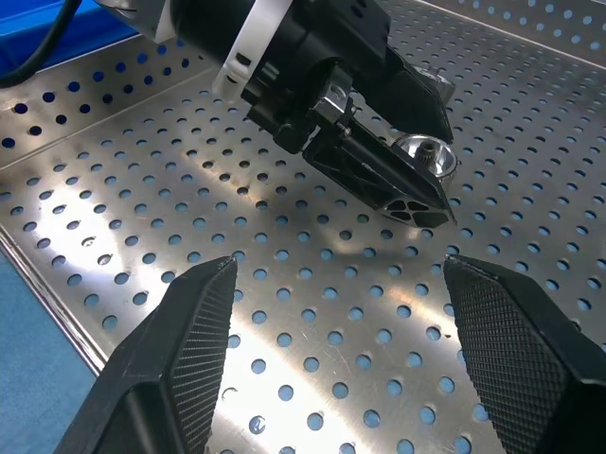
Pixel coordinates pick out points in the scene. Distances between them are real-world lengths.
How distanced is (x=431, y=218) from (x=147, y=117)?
196mm

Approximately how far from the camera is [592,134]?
0.871 feet

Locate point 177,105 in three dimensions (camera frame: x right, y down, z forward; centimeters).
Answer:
(-8.5, -8.5, 26.4)

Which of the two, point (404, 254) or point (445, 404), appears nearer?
point (445, 404)

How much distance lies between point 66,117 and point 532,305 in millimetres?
265

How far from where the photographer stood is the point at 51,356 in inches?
7.04

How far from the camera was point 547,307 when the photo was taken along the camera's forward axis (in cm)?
7.0

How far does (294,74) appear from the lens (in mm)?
149

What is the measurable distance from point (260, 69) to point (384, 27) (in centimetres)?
5.9

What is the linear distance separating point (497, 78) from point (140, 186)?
11.36 inches

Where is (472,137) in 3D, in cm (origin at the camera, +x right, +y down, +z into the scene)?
(12.0, -6.1, 25.6)

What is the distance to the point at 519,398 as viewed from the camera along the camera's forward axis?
70 millimetres

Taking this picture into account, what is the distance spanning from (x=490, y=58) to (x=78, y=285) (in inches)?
14.08

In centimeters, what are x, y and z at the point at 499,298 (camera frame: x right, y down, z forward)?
(4.2, 1.5, 7.7)

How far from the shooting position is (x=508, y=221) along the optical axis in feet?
0.694

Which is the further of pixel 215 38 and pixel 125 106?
pixel 125 106

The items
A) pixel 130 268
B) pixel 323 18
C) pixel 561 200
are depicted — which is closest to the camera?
pixel 323 18

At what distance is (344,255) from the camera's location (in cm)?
19.3

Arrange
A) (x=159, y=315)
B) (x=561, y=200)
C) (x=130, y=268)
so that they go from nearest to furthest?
(x=159, y=315) → (x=130, y=268) → (x=561, y=200)

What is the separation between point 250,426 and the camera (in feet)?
0.482

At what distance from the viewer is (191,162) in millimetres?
230

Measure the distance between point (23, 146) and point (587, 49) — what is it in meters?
0.443

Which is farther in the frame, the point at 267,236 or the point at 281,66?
the point at 267,236
